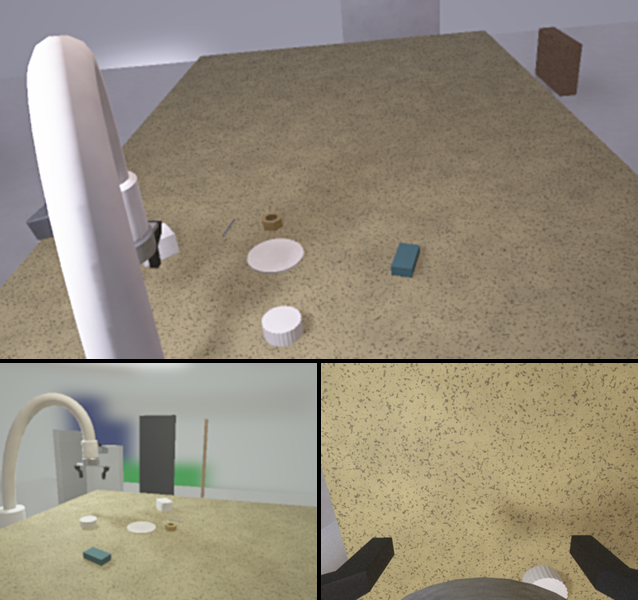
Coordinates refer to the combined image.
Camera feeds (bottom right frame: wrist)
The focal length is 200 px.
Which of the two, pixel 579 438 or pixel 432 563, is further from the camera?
pixel 432 563

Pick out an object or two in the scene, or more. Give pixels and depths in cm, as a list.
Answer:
- cap (546, 579): 22.5 cm

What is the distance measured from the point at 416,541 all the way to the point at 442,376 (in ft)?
0.611

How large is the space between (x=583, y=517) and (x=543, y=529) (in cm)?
4.8

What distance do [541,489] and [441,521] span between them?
0.399 ft

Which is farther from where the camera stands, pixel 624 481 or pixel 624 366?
pixel 624 481

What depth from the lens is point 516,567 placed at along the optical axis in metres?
0.246

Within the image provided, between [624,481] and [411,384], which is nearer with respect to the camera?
[411,384]

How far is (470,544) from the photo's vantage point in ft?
0.782

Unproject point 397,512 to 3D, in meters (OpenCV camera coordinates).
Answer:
(-0.095, 0.037, 0.229)

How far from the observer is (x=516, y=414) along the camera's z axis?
0.668 ft

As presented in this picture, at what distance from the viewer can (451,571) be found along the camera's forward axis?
247 mm

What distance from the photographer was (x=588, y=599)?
25.8cm

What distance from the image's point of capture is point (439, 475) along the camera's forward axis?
0.717 ft

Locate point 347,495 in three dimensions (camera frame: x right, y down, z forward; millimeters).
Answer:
(-151, 16, 224)

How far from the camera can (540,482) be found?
0.723 ft

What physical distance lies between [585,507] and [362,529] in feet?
0.865

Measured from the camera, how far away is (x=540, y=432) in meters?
0.208
